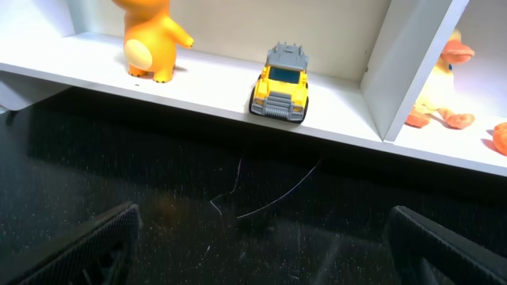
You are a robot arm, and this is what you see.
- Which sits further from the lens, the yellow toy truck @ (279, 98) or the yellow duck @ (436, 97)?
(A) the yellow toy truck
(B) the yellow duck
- B
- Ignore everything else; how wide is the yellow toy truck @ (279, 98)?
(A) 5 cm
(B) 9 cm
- A
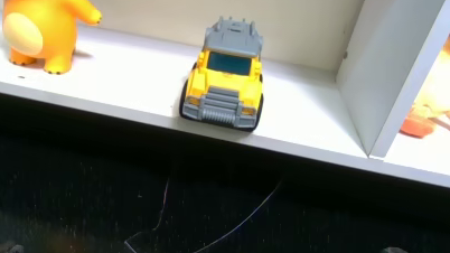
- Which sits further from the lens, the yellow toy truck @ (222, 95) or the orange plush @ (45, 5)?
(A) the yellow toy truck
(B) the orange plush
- B
